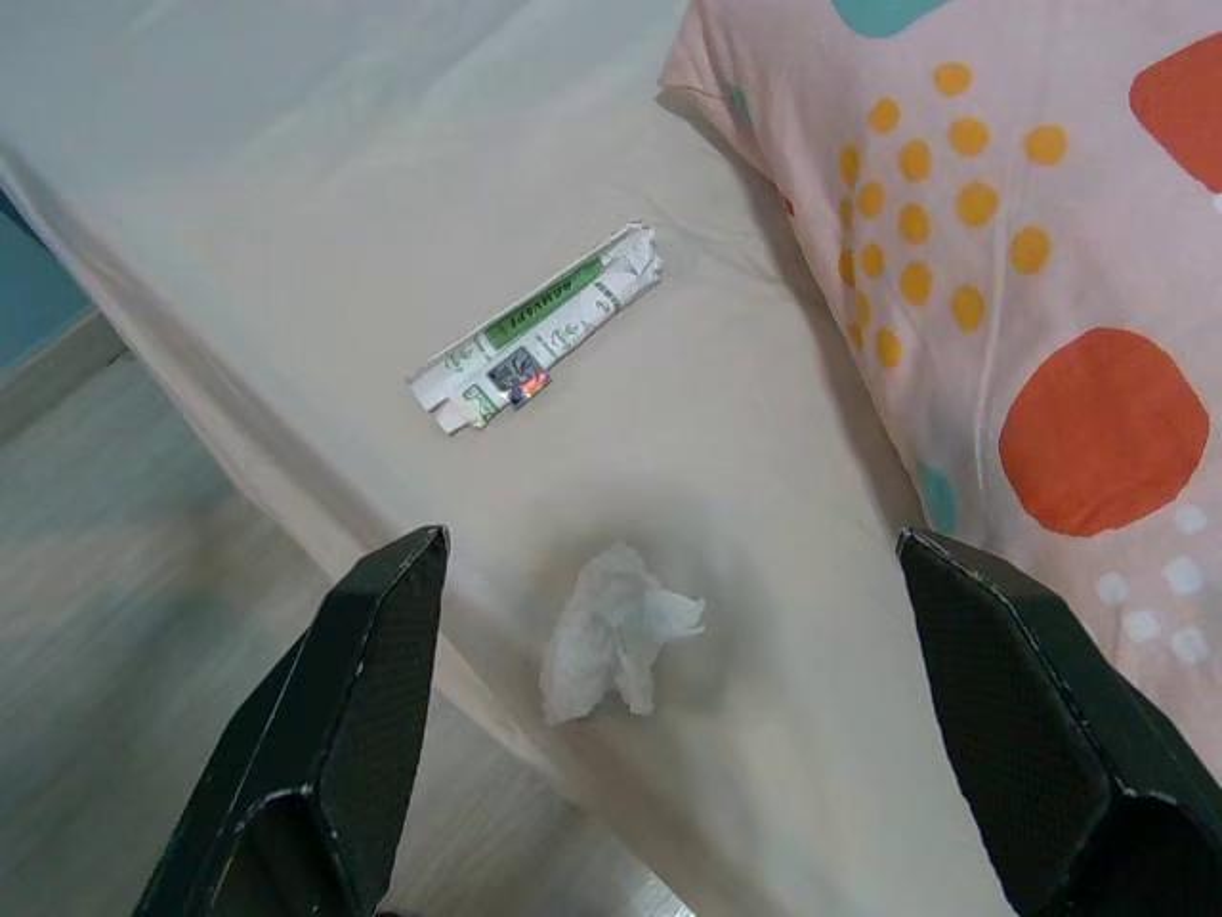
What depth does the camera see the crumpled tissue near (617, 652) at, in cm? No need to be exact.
The crumpled tissue near (617, 652) sits 32 cm from the camera.
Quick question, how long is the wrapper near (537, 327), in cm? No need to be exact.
The length of the wrapper near (537, 327) is about 14 cm.
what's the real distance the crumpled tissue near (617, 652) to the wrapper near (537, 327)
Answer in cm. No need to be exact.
The 3D distance between the crumpled tissue near (617, 652) and the wrapper near (537, 327) comes to 17 cm.
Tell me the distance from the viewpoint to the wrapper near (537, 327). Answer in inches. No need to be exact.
The depth of the wrapper near (537, 327) is 16 in.
